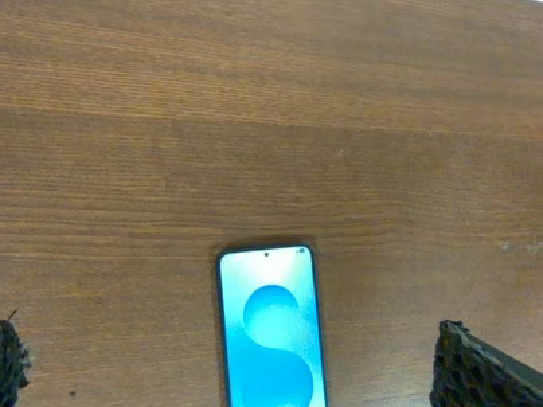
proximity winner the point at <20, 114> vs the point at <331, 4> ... The point at <20, 114>
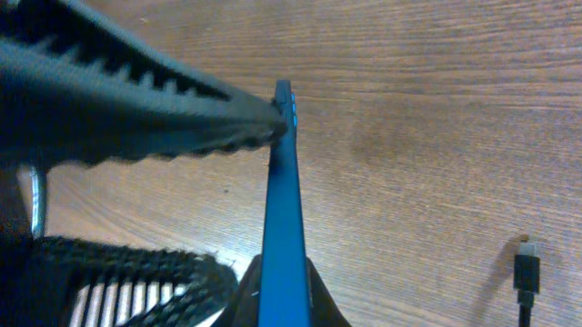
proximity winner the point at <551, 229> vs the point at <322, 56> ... The point at <551, 229>
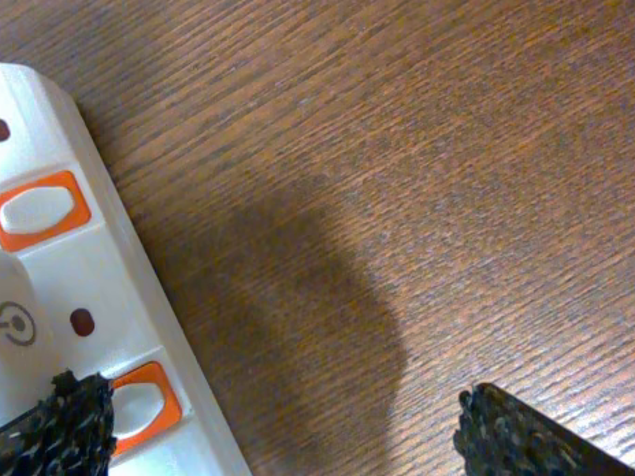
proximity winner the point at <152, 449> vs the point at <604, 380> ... The point at <152, 449>
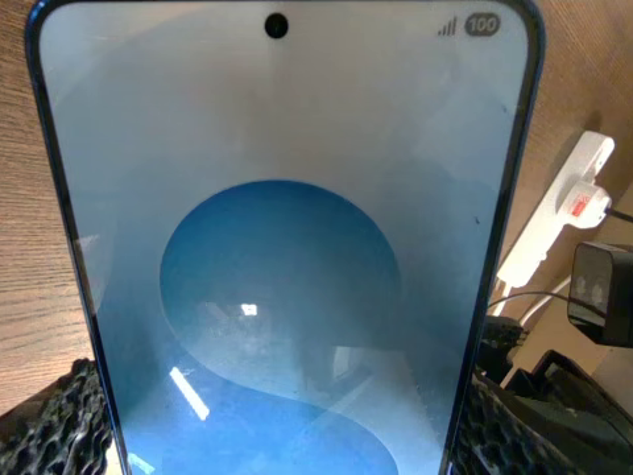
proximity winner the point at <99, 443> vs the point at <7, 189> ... The point at <99, 443>
